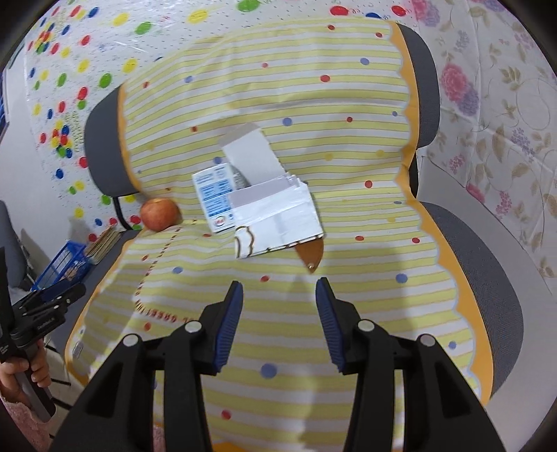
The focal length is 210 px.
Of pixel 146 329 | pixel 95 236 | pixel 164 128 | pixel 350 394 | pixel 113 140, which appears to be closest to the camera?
pixel 350 394

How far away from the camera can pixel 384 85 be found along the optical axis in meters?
0.249

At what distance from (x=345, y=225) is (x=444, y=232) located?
6.22 inches

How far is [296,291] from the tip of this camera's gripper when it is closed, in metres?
0.110

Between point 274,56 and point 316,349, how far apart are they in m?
0.405

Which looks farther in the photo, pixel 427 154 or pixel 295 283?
pixel 427 154

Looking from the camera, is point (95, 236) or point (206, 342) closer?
point (206, 342)

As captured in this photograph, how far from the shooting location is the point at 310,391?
0.146 metres

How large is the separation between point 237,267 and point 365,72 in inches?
14.00

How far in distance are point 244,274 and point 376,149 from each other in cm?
29.2

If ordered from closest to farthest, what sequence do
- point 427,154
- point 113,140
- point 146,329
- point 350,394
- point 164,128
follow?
point 350,394 < point 146,329 < point 164,128 < point 113,140 < point 427,154

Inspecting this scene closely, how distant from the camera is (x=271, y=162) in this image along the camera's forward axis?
1.132 feet

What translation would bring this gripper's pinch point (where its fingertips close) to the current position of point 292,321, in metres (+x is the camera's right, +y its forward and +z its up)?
(0.014, 0.075, -0.051)

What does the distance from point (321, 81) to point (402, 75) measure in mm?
141

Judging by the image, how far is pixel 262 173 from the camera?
35.5cm

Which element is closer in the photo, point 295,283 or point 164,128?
point 295,283

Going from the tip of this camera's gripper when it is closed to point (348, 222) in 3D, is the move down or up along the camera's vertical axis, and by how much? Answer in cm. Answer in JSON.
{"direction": "up", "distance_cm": 5.6}

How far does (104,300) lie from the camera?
10.38 inches

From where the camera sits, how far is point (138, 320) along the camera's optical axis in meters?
0.220

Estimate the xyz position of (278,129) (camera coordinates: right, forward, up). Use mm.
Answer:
(1, 316, 170)

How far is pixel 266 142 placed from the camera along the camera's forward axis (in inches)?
12.81

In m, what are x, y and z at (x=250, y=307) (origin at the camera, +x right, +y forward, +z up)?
(-0.029, 0.222, -0.079)

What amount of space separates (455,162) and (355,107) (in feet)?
1.283

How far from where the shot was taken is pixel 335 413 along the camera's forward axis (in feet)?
0.415

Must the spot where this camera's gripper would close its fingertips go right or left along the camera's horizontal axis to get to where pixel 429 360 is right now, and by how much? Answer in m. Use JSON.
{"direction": "right", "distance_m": 0.053}

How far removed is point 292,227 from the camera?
0.288 m

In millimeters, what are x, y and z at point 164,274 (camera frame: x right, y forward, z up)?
(-164, 277, -58)
